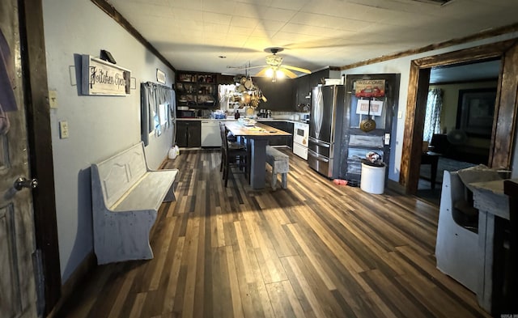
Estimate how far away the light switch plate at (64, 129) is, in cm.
178.4
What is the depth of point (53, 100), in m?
1.672
